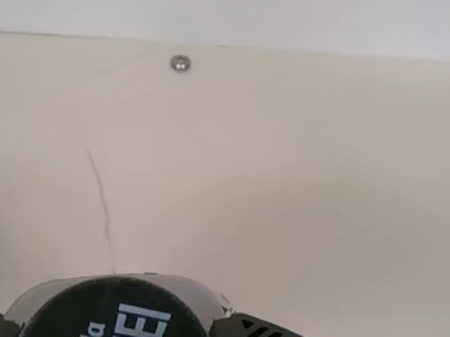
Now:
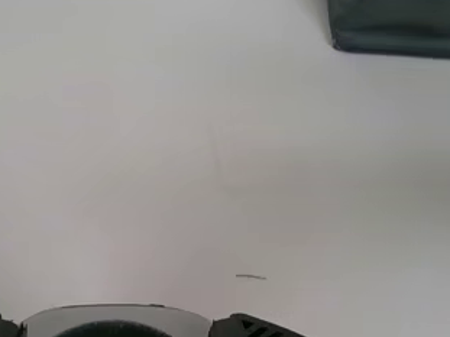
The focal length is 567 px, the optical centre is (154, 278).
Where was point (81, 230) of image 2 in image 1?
out of view
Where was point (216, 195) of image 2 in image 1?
out of view
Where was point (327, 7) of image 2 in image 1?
out of view
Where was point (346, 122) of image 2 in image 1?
out of view
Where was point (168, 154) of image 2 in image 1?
out of view
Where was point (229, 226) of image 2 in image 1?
out of view
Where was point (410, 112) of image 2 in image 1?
out of view
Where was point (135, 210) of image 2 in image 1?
out of view
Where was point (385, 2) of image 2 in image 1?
out of view
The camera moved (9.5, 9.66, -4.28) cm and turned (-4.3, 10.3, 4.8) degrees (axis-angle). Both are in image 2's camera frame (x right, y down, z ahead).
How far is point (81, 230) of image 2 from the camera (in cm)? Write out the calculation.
Same point in image 1: out of view, so can't triangulate
Estimated depth ~ 38.8 cm
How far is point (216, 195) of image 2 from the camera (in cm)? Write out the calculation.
Same point in image 1: out of view, so can't triangulate
Estimated depth ~ 42.1 cm
